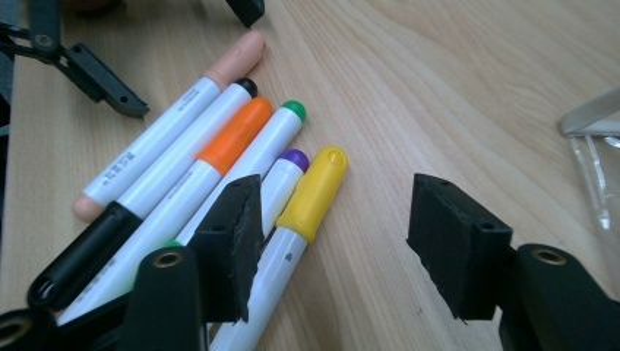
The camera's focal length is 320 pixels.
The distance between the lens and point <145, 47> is 7.9 inches.
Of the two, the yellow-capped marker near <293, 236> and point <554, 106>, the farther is point <554, 106>.
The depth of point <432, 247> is 3.4 inches.
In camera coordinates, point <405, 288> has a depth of 5.2 inches.
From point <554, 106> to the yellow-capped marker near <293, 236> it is 6.7 inches.
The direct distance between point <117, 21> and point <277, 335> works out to 8.8 inches.
